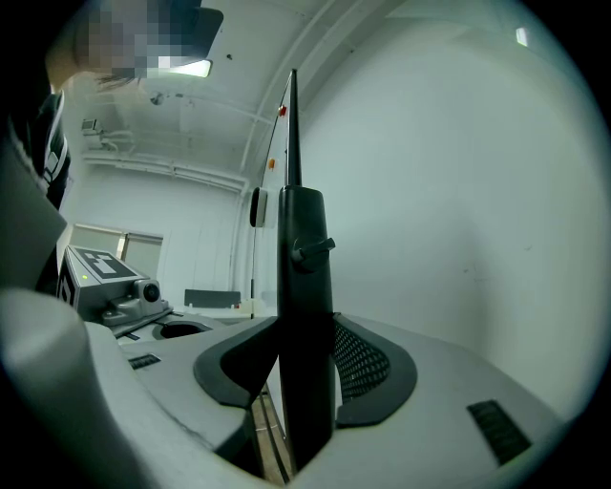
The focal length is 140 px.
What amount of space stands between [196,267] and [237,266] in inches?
22.36

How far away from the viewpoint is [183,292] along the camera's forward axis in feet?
4.83

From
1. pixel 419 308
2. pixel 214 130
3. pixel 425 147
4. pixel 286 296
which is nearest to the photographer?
pixel 286 296

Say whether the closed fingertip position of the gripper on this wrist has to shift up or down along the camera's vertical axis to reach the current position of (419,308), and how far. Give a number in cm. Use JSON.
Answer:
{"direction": "down", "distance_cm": 8.5}

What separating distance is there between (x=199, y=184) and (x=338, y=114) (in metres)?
2.16

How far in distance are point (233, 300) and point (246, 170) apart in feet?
6.56

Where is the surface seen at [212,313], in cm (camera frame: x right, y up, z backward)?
(-106.6, -80.1, -137.7)

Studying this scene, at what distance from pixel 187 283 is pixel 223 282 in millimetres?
486

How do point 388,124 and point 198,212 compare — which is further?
point 198,212

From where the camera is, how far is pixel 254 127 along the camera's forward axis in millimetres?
1579

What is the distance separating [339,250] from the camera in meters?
0.67

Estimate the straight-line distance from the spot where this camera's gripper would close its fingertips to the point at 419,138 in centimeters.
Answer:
73.8

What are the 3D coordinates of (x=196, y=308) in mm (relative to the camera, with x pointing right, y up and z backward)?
(-1358, -812, -1438)

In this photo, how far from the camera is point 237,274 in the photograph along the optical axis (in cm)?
194.0

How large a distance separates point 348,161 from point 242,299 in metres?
2.05

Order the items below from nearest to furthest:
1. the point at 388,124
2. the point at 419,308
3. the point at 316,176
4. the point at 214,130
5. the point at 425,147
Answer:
the point at 419,308 < the point at 425,147 < the point at 388,124 < the point at 316,176 < the point at 214,130

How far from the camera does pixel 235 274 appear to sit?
1.93 meters

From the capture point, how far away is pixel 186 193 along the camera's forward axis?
174.3cm

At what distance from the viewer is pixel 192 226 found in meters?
1.72

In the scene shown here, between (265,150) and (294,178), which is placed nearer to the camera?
(294,178)

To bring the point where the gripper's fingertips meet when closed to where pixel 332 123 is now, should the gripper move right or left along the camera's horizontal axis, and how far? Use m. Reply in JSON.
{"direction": "right", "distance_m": 0.221}

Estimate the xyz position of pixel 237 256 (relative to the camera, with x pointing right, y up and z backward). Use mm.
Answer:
(-1018, -195, -2004)

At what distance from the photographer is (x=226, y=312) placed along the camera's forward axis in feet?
4.77

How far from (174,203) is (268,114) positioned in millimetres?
1803

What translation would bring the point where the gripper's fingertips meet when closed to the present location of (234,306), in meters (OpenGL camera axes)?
(-0.943, -0.778, -1.599)

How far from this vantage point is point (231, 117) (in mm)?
1482

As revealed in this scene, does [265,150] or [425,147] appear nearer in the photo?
[425,147]
